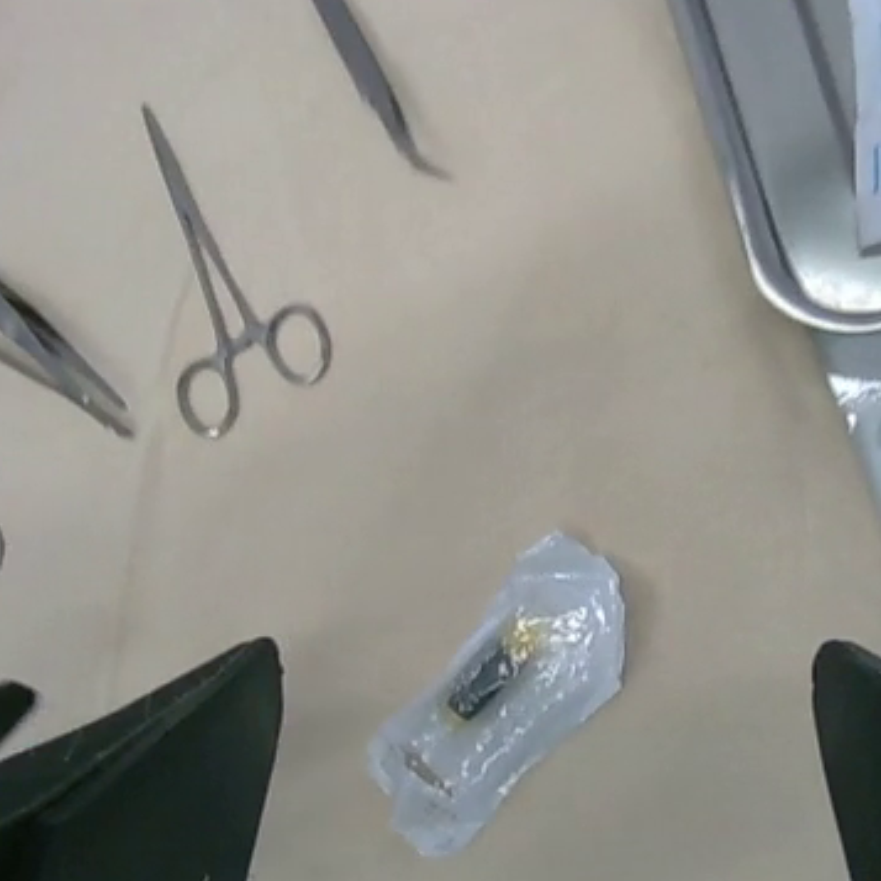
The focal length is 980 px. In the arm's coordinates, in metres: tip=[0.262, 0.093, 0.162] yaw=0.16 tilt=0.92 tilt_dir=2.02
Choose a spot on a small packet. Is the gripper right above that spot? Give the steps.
Small packet: pixel (539, 670)
Spot straight below the gripper: (732, 606)
Offset right in the image ≈ -0.061 m
Offset up in the image ≈ -0.022 m
Image right, in the arm's axes = (cos(yaw), sin(yaw)) = (cos(0.16), sin(0.16)) = (0.987, 0.159)
Image up, in the arm's axes = (-sin(yaw), cos(yaw)) = (-0.159, 0.987)
Move = offset right * image right + offset up * image up = -0.061 * (0.987, 0.159) + (-0.022) * (-0.159, 0.987) = (-0.057, -0.031) m
Goal = tip + move = (0.262, 0.093) + (-0.057, -0.031) = (0.205, 0.062) m
Distance to move = sqrt((-0.057)^2 + (-0.031)^2) = 0.065 m
Lined up (within 0.02 m)? 0.065 >= 0.02, so no
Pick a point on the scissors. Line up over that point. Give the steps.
Scissors: pixel (257, 331)
Spot straight below the gripper: (732, 606)
Offset right in the image ≈ -0.166 m
Offset up in the image ≈ 0.094 m
Image right, in the arm's axes = (cos(yaw), sin(yaw)) = (cos(0.16), sin(0.16)) = (0.987, 0.159)
Image up, in the arm's axes = (-sin(yaw), cos(yaw)) = (-0.159, 0.987)
Move = offset right * image right + offset up * image up = -0.166 * (0.987, 0.159) + 0.094 * (-0.159, 0.987) = (-0.179, 0.066) m
Goal = tip + move = (0.262, 0.093) + (-0.179, 0.066) = (0.083, 0.159) m
Distance to move = sqrt((-0.179)^2 + 0.066^2) = 0.191 m
Lined up to begin with (within 0.02 m)? 0.191 >= 0.02, so no
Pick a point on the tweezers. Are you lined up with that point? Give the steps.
Tweezers: pixel (356, 53)
Spot straight below the gripper: (732, 606)
Offset right in the image ≈ -0.125 m
Offset up in the image ≈ 0.184 m
Image right, in the arm's axes = (cos(yaw), sin(yaw)) = (cos(0.16), sin(0.16)) = (0.987, 0.159)
Image up, in the arm's axes = (-sin(yaw), cos(yaw)) = (-0.159, 0.987)
Move = offset right * image right + offset up * image up = -0.125 * (0.987, 0.159) + 0.184 * (-0.159, 0.987) = (-0.153, 0.162) m
Goal = tip + move = (0.262, 0.093) + (-0.153, 0.162) = (0.109, 0.255) m
Distance to move = sqrt((-0.153)^2 + 0.162^2) = 0.223 m
Lined up (within 0.02 m)? 0.223 >= 0.02, so no
